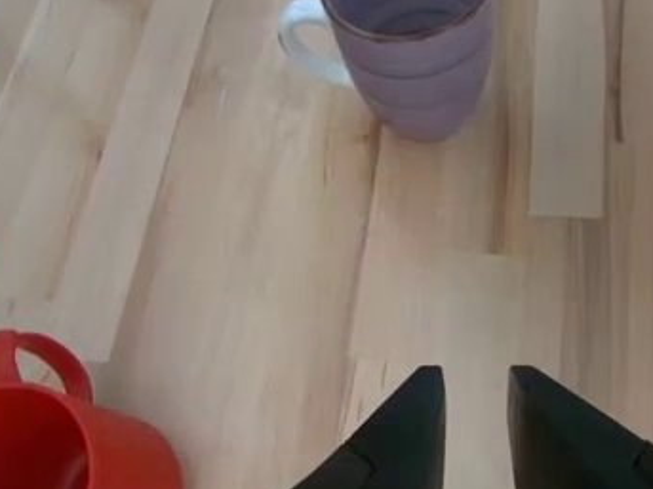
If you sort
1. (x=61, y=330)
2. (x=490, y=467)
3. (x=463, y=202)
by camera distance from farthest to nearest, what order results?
(x=61, y=330) > (x=463, y=202) > (x=490, y=467)

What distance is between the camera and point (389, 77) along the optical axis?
311 millimetres

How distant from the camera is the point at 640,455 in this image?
0.217 feet

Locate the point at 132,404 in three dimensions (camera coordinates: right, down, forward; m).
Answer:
(-0.105, 0.089, 0.357)

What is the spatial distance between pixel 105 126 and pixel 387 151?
0.19 m

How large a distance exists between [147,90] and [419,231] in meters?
0.22

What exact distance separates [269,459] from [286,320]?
0.08 metres

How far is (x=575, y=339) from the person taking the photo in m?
0.31

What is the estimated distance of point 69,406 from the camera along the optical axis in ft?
0.86

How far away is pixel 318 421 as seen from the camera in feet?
1.07

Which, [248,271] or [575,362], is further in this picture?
[248,271]

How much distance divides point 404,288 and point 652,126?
0.588 ft

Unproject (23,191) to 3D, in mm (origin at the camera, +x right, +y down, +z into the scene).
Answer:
(-193, -34, 440)

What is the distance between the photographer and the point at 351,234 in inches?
14.51

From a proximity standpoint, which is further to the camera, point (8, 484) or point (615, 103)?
point (615, 103)

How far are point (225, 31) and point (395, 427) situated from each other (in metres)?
0.42

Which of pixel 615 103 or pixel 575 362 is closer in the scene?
pixel 575 362

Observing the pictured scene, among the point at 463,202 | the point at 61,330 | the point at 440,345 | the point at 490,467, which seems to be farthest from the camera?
the point at 61,330

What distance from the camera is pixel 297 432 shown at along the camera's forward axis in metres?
0.33

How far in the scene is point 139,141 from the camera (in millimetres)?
434

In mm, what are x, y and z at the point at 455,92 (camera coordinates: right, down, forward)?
(70, -81, 330)

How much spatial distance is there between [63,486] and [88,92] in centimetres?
26.3

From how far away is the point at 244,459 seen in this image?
32.9 centimetres
